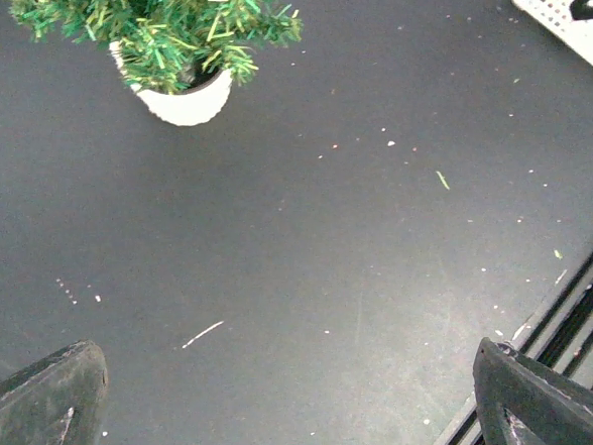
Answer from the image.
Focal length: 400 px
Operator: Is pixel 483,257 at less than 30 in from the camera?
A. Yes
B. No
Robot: A.
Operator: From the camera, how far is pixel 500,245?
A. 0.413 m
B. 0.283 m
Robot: A.
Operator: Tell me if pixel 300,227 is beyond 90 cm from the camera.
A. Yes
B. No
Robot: B.
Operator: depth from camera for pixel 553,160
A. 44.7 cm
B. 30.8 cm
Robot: A.
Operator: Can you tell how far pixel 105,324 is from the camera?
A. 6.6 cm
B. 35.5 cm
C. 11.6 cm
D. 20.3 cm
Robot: B.
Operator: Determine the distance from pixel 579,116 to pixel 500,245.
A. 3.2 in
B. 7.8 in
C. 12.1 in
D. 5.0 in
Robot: B.
